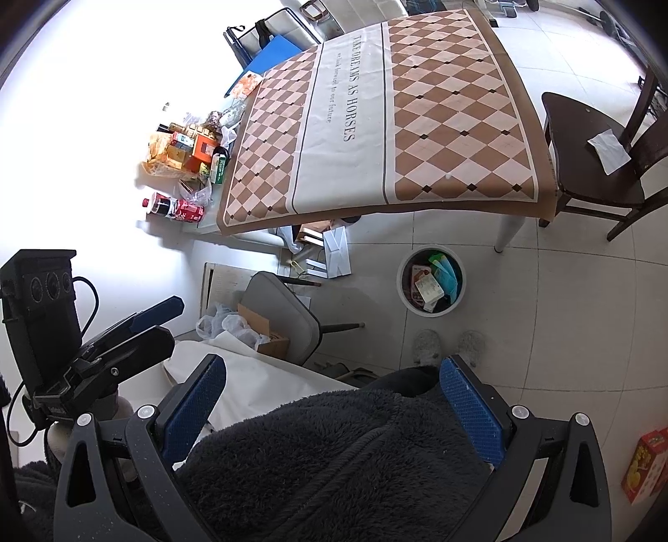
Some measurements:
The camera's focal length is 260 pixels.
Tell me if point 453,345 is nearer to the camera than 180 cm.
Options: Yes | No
Yes
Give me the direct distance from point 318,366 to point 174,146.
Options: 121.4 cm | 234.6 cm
121.4 cm
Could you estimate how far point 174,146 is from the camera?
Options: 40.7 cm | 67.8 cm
67.8 cm
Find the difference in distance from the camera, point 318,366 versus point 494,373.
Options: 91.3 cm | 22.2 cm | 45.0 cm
45.0 cm
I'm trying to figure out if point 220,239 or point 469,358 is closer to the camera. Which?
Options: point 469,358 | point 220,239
point 469,358
